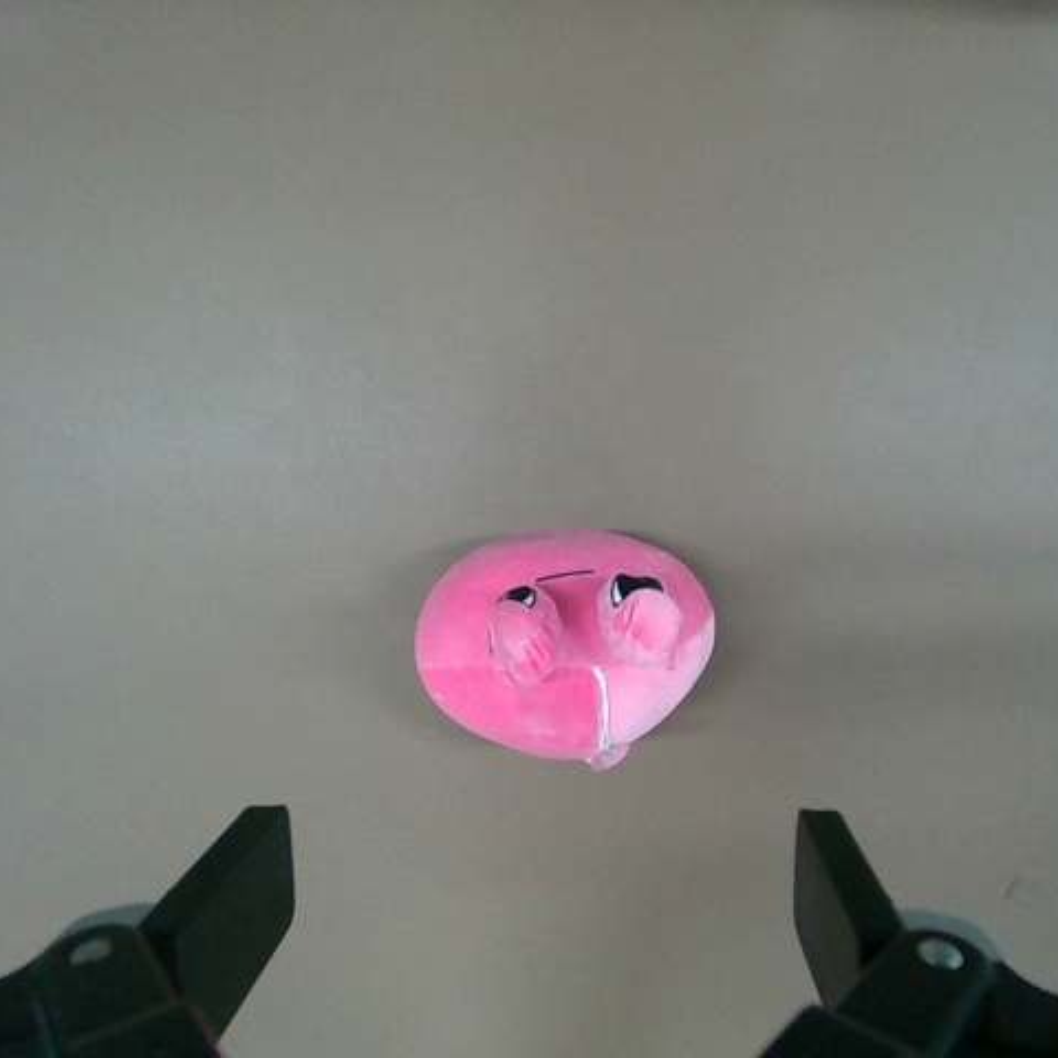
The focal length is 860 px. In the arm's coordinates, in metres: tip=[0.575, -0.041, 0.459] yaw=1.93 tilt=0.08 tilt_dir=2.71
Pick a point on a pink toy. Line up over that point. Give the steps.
Pink toy: at (558, 640)
Where the gripper would land: (548, 644)
Gap right in the image ~ 0.005 m
Gap up in the image ~ 0.000 m
Image right, in the arm's axes = (cos(yaw), sin(yaw)) = (cos(1.93), sin(1.93)) = (-0.352, 0.936)
Image up, in the arm's axes = (-sin(yaw), cos(yaw)) = (-0.936, -0.352)
Move = gap right * image right + gap up * image up = 0.005 * (-0.352, 0.936) + 0.000 * (-0.936, -0.352) = (-0.002, 0.005) m
Target = tip + move = (0.575, -0.041) + (-0.002, 0.005) = (0.573, -0.036) m
Distance to move = sqrt((-0.002)**2 + 0.005**2) = 0.005 m
Lined up before moving (within 0.02 m)? 0.005 < 0.02, so yes
